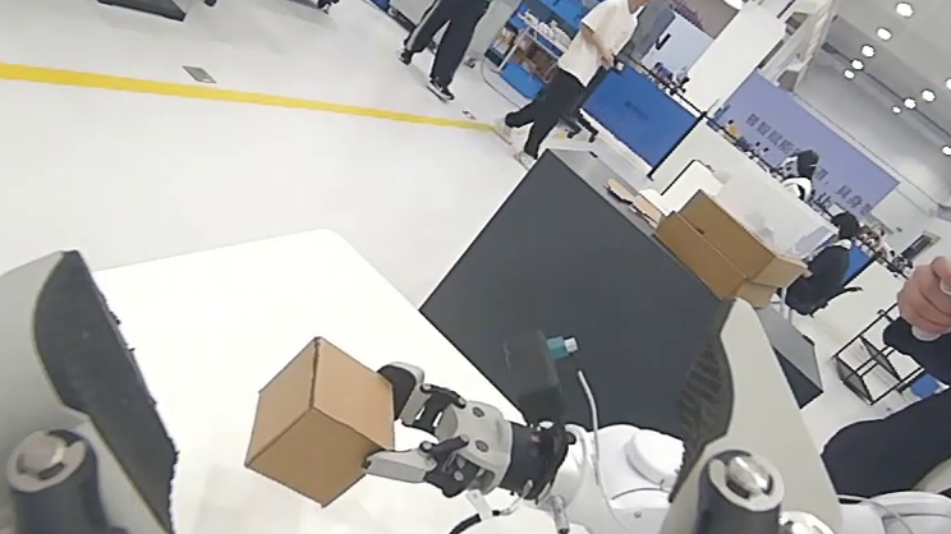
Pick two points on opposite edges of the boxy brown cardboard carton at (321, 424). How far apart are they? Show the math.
True size ≈ 10.8 cm
Opposite edges: (283, 483), (361, 364)
Size in pixels = √((361 − 283)² + (483 − 364)²) = 142 px
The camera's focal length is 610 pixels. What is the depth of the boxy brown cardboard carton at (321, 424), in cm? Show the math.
Distance from the camera = focal length × true size ÷ size in pixels = 610 × 10.8 ÷ 142 = 46.4 cm
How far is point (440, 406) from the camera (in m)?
0.537
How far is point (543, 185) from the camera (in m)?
1.364
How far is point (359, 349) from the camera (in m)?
0.810
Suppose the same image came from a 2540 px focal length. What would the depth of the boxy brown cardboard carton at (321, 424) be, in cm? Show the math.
Distance from the camera = focal length × true size ÷ size in pixels = 2540 × 10.8 ÷ 142 = 193.2 cm
